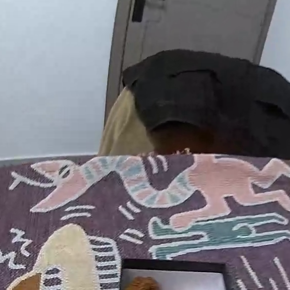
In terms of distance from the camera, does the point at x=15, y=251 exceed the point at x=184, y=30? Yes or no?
No

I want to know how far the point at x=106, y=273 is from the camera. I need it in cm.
Approx. 32.6 cm

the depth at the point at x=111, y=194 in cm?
Approx. 46.2 cm

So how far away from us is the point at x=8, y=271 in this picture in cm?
Approx. 31.3 cm

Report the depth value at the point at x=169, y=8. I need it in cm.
Approx. 155.4 cm

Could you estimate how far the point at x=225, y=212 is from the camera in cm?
Approx. 44.4 cm

